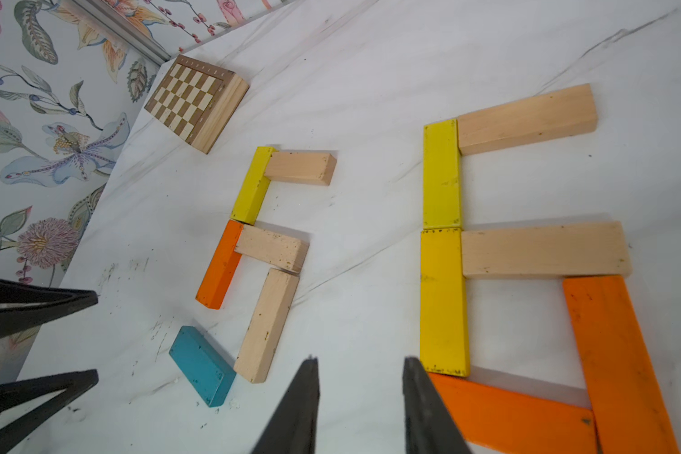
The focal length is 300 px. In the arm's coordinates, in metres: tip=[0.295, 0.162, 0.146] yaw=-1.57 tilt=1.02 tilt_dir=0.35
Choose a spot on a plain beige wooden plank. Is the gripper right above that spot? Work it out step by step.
Plain beige wooden plank: pixel (555, 115)
Where the gripper would land: (452, 375)
Offset right in the image ≈ 0.093 m
Offset up in the image ≈ 0.154 m
Image right, in the arm's axes = (cos(yaw), sin(yaw)) = (cos(-1.57), sin(-1.57)) = (0.001, -1.000)
Image up, in the arm's axes = (-sin(yaw), cos(yaw)) = (1.000, 0.001)
Move = offset right × image right + offset up × image up = 0.093 × (0.001, -1.000) + 0.154 × (1.000, 0.001) = (0.154, -0.093) m
New position = tip + move = (0.295, 0.162) + (0.154, -0.093) = (0.449, 0.069) m
Length of the move = √(0.154² + (-0.093)²) = 0.180 m
Lined up (within 0.02 m)? 0.180 ≥ 0.02, so no
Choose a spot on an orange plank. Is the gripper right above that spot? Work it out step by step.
Orange plank: pixel (637, 439)
Where the gripper would land: (452, 375)
Offset right in the image ≈ 0.083 m
Offset up in the image ≈ -0.024 m
Image right, in the arm's axes = (cos(yaw), sin(yaw)) = (cos(-1.57), sin(-1.57)) = (0.001, -1.000)
Image up, in the arm's axes = (-sin(yaw), cos(yaw)) = (1.000, 0.001)
Move = offset right × image right + offset up × image up = 0.083 × (0.001, -1.000) + (-0.024) × (1.000, 0.001) = (-0.024, -0.083) m
New position = tip + move = (0.295, 0.162) + (-0.024, -0.083) = (0.271, 0.079) m
Length of the move = √((-0.024)² + (-0.083)²) = 0.086 m
Lined up (within 0.02 m)? 0.086 ≥ 0.02, so no
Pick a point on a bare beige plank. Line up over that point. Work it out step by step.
Bare beige plank: pixel (257, 350)
Where the gripper would land: (452, 375)
Offset right in the image ≈ -0.170 m
Offset up in the image ≈ 0.015 m
Image right, in the arm's axes = (cos(yaw), sin(yaw)) = (cos(-1.57), sin(-1.57)) = (0.001, -1.000)
Image up, in the arm's axes = (-sin(yaw), cos(yaw)) = (1.000, 0.001)
Move = offset right × image right + offset up × image up = -0.170 × (0.001, -1.000) + 0.015 × (1.000, 0.001) = (0.015, 0.170) m
New position = tip + move = (0.295, 0.162) + (0.015, 0.170) = (0.310, 0.332) m
Length of the move = √(0.015² + 0.170²) = 0.171 m
Lined up to begin with (within 0.02 m)? 0.171 ≥ 0.02, so no
